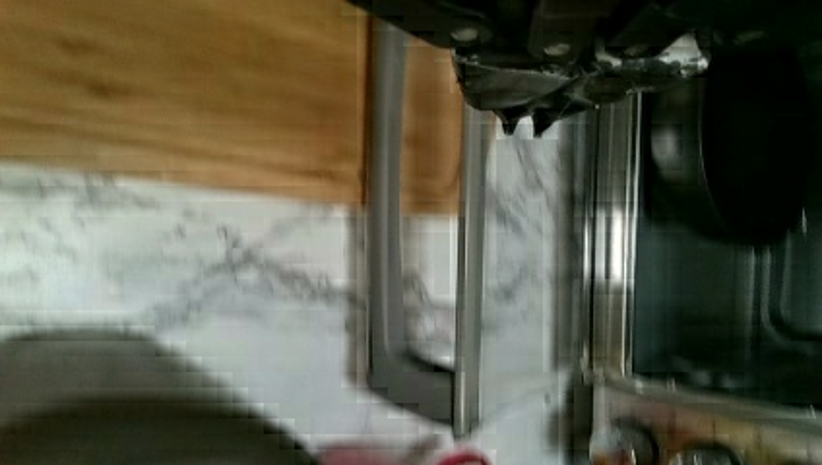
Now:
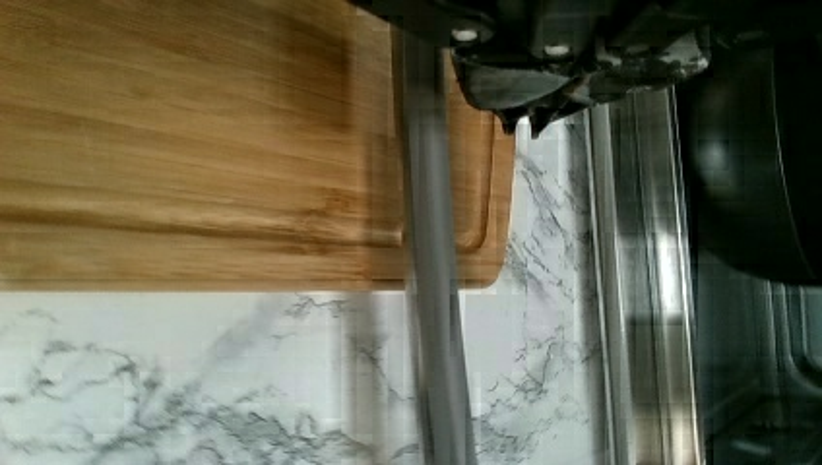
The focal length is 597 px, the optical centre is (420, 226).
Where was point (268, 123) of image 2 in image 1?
[306, 100]
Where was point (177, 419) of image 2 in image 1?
[248, 262]
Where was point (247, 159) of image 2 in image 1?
[292, 121]
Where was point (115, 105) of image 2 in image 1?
[222, 90]
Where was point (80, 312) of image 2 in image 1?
[201, 197]
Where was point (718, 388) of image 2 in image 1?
[678, 325]
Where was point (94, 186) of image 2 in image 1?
[210, 132]
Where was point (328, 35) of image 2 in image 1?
[349, 47]
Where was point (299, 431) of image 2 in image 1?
[319, 282]
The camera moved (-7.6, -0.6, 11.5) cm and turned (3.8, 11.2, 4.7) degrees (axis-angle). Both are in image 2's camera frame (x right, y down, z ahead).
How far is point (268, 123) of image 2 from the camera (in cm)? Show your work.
Match in image 1: (306, 100)
Lens distortion: small
With the camera's turn undone = (306, 100) rotated by (-3.8, -11.2, -4.7) degrees = (172, 150)
Shift in x = 172 - 268 = -96 px
Pixels from centre = 172 - 420 = -248 px
Depth = (focal length * move right - pixels from centre * move ahead) / shift = (597 * (-7.6) - (-248) * 11.5) / (-96) = (-4537.2 - (-2852)) / (-96) = -1685.2 / (-96) = 17.6 cm
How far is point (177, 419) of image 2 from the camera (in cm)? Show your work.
Match in image 1: (248, 262)
Lens distortion: small
With the camera's turn undone = (248, 262) rotated by (-3.8, -11.2, -4.7) degrees = (116, 327)
Shift in y = 327 - 419 = -92 px
Pixels from centre = 327 - 226 = 101 px
Depth = (focal length * move down - pixels from centre * move ahead) / shift = (597 * (-0.6) - 101 * 11.5) / (-92) = (-358.2 - 1161.5) / (-92) = -1519.7 / (-92) = 16.5 cm
